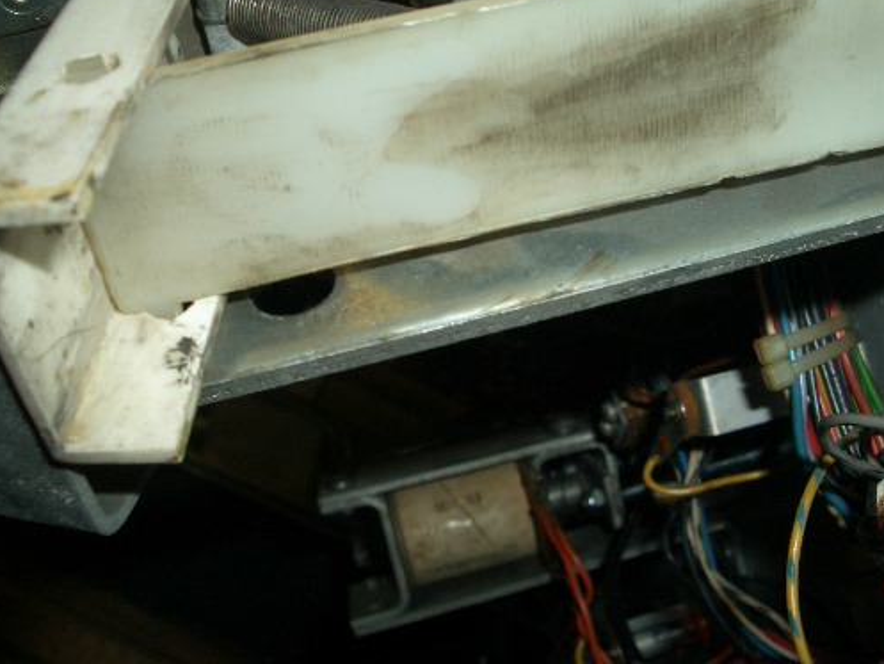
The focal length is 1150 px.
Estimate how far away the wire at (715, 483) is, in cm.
26.0
